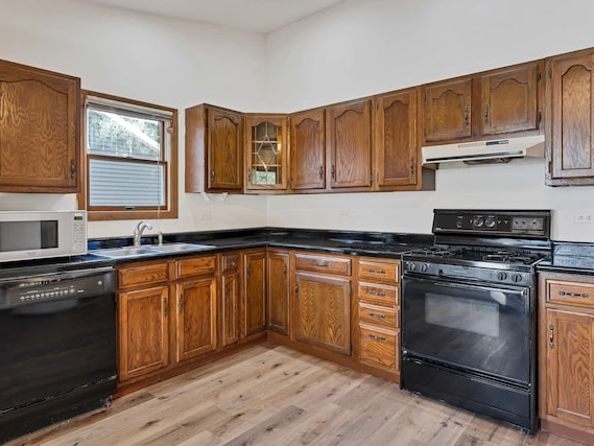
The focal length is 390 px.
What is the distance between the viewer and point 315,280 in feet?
10.9

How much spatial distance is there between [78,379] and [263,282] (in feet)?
5.55

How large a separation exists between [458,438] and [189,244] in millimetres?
2517

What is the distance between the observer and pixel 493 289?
2.36m

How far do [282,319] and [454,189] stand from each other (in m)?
1.86

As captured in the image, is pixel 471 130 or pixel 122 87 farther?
pixel 122 87

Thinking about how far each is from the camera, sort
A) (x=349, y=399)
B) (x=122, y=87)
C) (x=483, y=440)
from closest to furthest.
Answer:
(x=483, y=440)
(x=349, y=399)
(x=122, y=87)

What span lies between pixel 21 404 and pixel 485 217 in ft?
10.7

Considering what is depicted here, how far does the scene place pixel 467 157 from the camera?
106 inches

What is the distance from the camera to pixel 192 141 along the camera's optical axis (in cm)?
366

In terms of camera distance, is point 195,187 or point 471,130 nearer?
point 471,130

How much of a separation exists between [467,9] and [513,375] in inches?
105

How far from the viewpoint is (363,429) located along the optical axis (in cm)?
230

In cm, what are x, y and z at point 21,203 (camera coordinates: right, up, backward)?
(-193, 14, -270)

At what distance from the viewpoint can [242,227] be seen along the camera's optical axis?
429 centimetres

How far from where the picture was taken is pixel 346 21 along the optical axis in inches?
150

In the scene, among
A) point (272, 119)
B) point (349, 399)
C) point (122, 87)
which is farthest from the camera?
point (272, 119)

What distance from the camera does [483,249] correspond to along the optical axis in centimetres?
296

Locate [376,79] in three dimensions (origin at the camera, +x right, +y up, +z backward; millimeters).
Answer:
(730, 1321, -3621)

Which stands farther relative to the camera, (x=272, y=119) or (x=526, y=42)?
(x=272, y=119)

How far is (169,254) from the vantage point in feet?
9.40

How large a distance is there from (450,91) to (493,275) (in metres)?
1.37

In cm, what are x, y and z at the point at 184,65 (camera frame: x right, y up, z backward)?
(-109, 152, -375)
